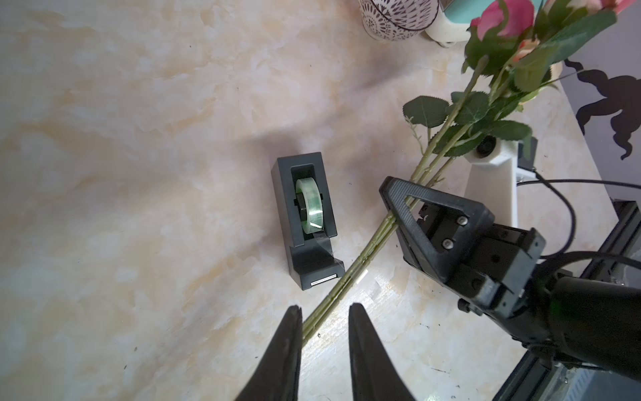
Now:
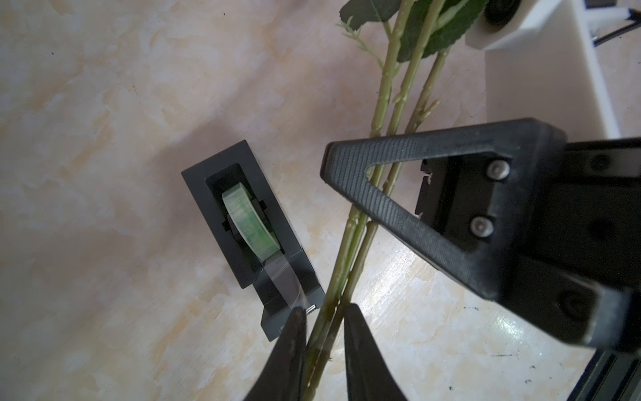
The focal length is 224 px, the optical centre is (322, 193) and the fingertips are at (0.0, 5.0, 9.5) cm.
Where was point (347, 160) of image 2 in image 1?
[398, 187]
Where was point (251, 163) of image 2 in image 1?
[321, 167]
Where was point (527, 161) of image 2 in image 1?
[475, 221]
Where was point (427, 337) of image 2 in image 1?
[390, 339]
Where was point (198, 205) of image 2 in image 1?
[282, 182]
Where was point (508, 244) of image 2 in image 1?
[457, 256]
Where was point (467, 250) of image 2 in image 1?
[439, 252]
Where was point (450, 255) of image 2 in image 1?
[430, 251]
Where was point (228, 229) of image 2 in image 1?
[296, 205]
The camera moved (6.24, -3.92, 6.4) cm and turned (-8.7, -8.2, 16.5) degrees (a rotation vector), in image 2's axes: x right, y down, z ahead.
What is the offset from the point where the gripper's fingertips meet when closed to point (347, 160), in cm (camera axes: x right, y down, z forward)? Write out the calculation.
Same point in image 1: (398, 187)
Lens distortion: small
With the camera's turn undone = (398, 187) rotated by (8.7, 8.2, -16.5) degrees = (427, 123)
Disparity in x = 427 - 347 = 80 px
Pixels from centre = 427 - 322 = 105 px
Depth = (focal length × move right - pixels from centre × move ahead) / disparity = (224 × 6.24 - 105 × 6.4) / 80 = (1397.76 - 672) / 80 = 725.76 / 80 = 9.1 cm
Right of the camera = (x - centre x) × depth / focal length = (347 - 322) × 9.1 / 224 = 1.0 cm
Down from the camera = (y - centre y) × depth / focal length = (160 - 193) × 9.1 / 224 = -1.3 cm
From the fingertips = (right, down, depth) - fingertips = (1.0, -1.3, 9.1) - (0.0, 5.0, 9.5) = (1.0, -6.3, -0.4) cm
Is that point where the fingertips would close? no
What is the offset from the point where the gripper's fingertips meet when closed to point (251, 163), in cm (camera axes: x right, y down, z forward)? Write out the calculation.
Same point in image 1: (321, 167)
Lens distortion: small
With the camera's turn undone = (321, 167) rotated by (8.7, 8.2, -16.5) degrees = (341, 128)
Disparity in x = 341 - 251 = 90 px
Pixels from centre = 341 - 322 = 19 px
Depth = (focal length × move right - pixels from centre × move ahead) / disparity = (224 × 6.24 - 19 × 6.4) / 90 = (1397.76 - 121.6) / 90 = 1276.16 / 90 = 14.2 cm
Right of the camera = (x - centre x) × depth / focal length = (251 - 322) × 14.2 / 224 = -4.5 cm
Down from the camera = (y - centre y) × depth / focal length = (163 - 193) × 14.2 / 224 = -1.9 cm
From the fingertips = (right, down, depth) - fingertips = (-4.5, -1.9, 14.2) - (0.0, 5.0, 9.5) = (-4.5, -6.9, 4.7) cm
Is that point where the fingertips would close? no
